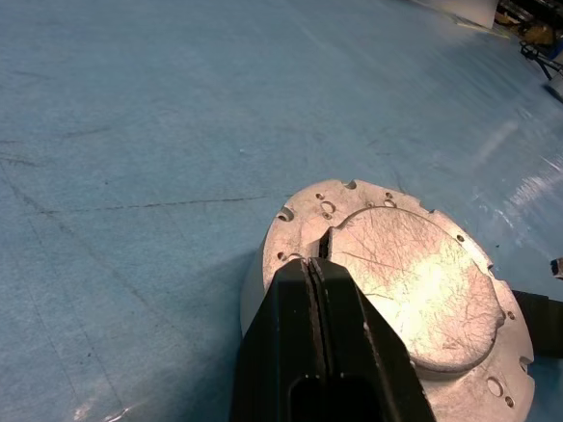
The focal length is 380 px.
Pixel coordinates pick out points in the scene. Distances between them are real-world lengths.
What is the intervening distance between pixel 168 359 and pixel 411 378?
0.258 feet

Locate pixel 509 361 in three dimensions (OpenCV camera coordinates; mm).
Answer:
(69, 46, 115)

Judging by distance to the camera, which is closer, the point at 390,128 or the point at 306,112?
the point at 306,112

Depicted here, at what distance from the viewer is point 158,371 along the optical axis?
11.1cm

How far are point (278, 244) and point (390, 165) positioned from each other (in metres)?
0.172

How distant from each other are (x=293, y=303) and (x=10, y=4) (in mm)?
233

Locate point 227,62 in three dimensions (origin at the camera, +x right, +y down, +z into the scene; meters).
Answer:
(-0.037, -0.100, 0.256)

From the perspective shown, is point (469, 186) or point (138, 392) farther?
point (469, 186)

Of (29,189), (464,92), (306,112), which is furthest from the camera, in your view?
(464,92)

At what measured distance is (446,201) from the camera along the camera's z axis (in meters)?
0.262

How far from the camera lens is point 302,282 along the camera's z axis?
85 mm

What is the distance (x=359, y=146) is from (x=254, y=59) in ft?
0.329

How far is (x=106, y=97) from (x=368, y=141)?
172mm

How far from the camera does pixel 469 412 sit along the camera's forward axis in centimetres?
10.0

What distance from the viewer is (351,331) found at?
0.068 metres

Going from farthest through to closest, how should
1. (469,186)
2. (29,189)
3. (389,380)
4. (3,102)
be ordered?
(469,186), (3,102), (29,189), (389,380)

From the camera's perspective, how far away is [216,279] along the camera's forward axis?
0.141 meters

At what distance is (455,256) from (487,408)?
0.046 metres

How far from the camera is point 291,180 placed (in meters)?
0.201

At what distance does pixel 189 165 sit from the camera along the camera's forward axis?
17.5cm

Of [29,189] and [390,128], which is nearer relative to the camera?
[29,189]

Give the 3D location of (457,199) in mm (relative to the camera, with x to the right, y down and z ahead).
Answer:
(124, -8, 271)

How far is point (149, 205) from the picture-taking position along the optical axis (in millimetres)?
150
